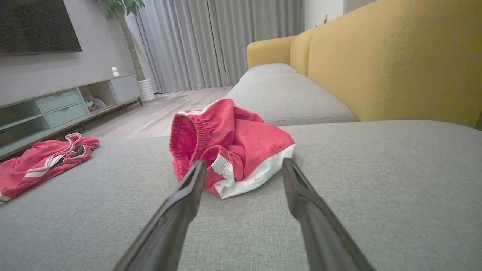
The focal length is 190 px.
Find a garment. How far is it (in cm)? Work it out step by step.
Position in the image: (221, 134)
Edge pixels: (172, 121), (270, 177)
Apparent size = sqrt((270 - 172)^2 + (177 - 121)^2) = 113 px
Real size: about 16.9 cm
Depth = focal length * real size / apparent size = 190 * 16.9 / 113 = 28.4 cm
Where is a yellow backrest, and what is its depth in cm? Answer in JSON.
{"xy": [395, 59], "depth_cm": 48.0}
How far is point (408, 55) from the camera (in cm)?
46.2
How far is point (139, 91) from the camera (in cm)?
288.4
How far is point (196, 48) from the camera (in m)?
3.507
